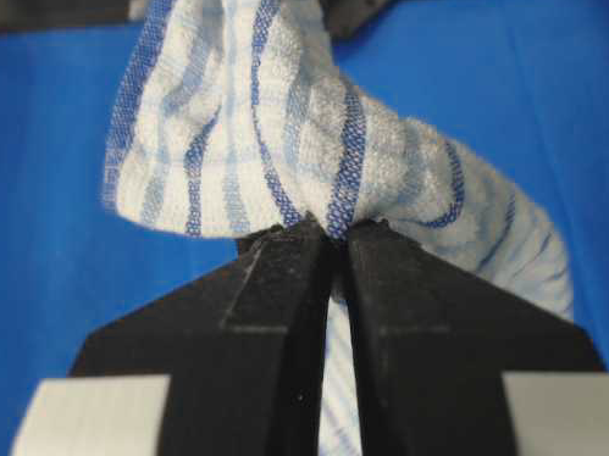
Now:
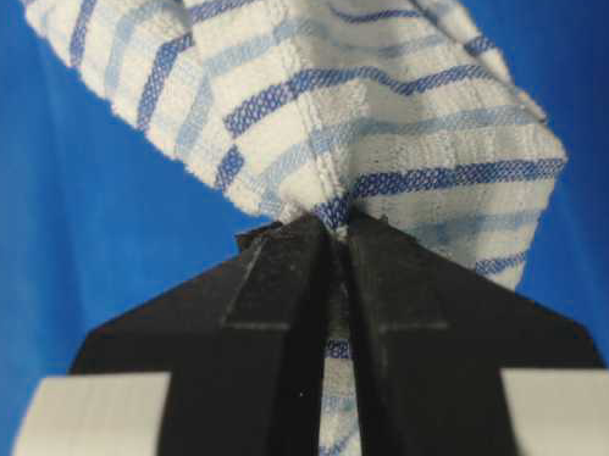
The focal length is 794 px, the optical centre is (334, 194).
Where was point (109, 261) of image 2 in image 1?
hidden
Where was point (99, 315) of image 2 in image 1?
hidden
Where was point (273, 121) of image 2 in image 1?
hidden
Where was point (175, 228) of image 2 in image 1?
hidden
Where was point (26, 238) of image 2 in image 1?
hidden
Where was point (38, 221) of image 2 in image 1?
hidden
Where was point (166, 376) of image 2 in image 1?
on the gripper
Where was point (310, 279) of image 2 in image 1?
on the gripper
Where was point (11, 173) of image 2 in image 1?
hidden
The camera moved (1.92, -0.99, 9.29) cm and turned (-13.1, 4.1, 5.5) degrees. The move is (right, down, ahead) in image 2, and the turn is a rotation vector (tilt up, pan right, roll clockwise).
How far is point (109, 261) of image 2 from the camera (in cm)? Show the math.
Match in image 1: hidden, so can't triangulate
Depth ≈ 43.8 cm
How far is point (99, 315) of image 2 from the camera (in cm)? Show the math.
Match in image 1: hidden, so can't triangulate
Depth ≈ 43.0 cm
